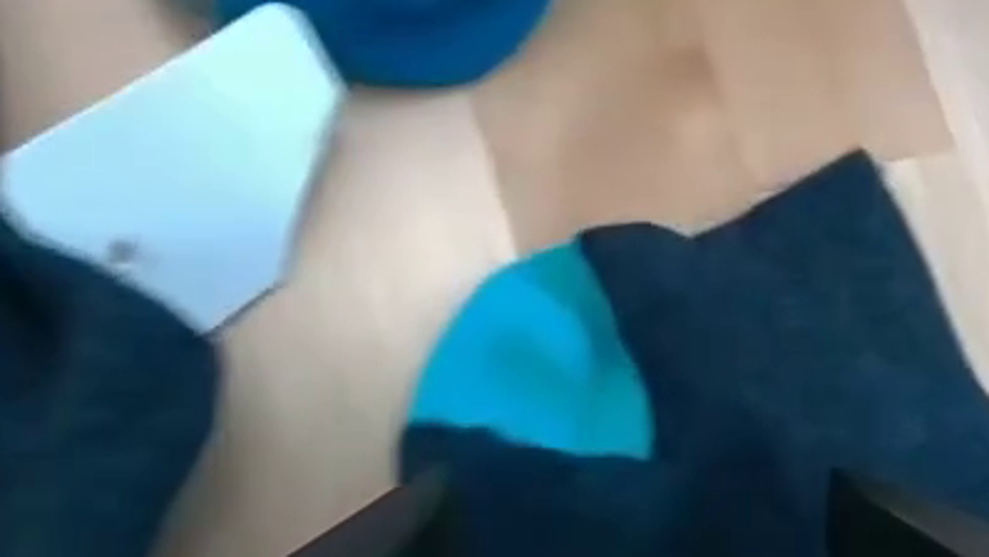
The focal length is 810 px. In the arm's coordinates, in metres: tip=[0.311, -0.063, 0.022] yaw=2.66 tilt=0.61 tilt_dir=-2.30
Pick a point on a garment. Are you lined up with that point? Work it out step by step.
Garment: pixel (652, 550)
Going straight down, the gripper lands at: (613, 527)
Offset right in the picture ≈ 0.006 m
Offset up in the picture ≈ -0.003 m
Picture right, in the arm's axes = (cos(yaw), sin(yaw)) = (cos(2.66), sin(2.66)) = (-0.886, 0.463)
Picture up, in the arm's axes = (-sin(yaw), cos(yaw)) = (-0.463, -0.886)
Move = offset right * picture right + offset up * picture up = 0.006 * (-0.886, 0.463) + (-0.003) * (-0.463, -0.886) = (-0.004, 0.005) m
New position = tip + move = (0.311, -0.063) + (-0.004, 0.005) = (0.307, -0.058) m
Length of the move = sqrt((-0.004)^2 + 0.005^2) = 0.006 m
Lined up (within 0.02 m)? 0.006 < 0.02, so yes
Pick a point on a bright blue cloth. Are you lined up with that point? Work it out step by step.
Bright blue cloth: pixel (530, 376)
Going straight down, the gripper lands at: (613, 527)
Offset right in the picture ≈ -0.013 m
Offset up in the picture ≈ 0.026 m
Picture right, in the arm's axes = (cos(yaw), sin(yaw)) = (cos(2.66), sin(2.66)) = (-0.886, 0.463)
Picture up, in the arm's axes = (-sin(yaw), cos(yaw)) = (-0.463, -0.886)
Move = offset right * picture right + offset up * picture up = -0.013 * (-0.886, 0.463) + 0.026 * (-0.463, -0.886) = (-0.001, -0.029) m
New position = tip + move = (0.311, -0.063) + (-0.001, -0.029) = (0.310, -0.092) m
Length of the move = sqrt((-0.001)^2 + (-0.029)^2) = 0.029 m
Lined up (within 0.02 m)? 0.029 >= 0.02, so no
